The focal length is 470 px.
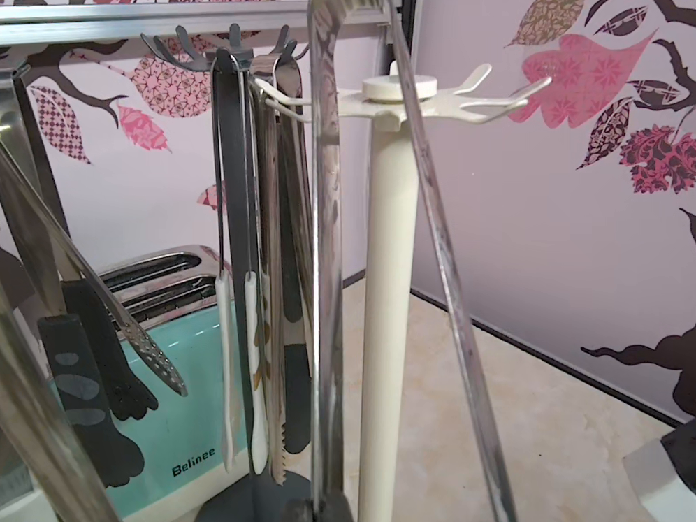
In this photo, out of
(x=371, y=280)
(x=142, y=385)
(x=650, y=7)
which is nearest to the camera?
(x=371, y=280)

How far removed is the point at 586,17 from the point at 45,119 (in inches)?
25.58

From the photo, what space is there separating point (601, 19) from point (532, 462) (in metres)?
0.505

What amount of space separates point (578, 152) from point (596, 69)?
10.0 cm

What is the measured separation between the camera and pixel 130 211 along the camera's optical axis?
1.839 ft

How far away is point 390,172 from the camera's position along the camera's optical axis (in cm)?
17.1

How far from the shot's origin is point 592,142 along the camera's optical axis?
2.153 feet

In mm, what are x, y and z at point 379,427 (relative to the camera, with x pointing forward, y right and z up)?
(221, 13, -73)

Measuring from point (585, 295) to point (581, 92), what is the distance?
0.883 ft

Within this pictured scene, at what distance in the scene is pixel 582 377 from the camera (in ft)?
2.310

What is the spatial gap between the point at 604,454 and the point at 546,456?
0.228 feet

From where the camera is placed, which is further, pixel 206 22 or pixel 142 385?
pixel 206 22

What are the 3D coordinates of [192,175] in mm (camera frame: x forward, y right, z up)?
(611, -211, 107)

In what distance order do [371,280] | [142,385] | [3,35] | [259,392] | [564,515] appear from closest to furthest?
[371,280], [259,392], [142,385], [3,35], [564,515]

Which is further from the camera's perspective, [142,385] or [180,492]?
[180,492]

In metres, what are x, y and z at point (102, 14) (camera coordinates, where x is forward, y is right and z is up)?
(0.432, -0.239, 0.223)

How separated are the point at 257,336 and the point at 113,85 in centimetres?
38.3

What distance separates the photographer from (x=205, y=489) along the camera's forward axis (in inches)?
17.87

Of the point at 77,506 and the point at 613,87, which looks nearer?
the point at 77,506

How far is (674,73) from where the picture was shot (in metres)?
0.576

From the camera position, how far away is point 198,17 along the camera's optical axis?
0.502 metres

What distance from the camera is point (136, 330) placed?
0.817 feet

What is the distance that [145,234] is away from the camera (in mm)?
585
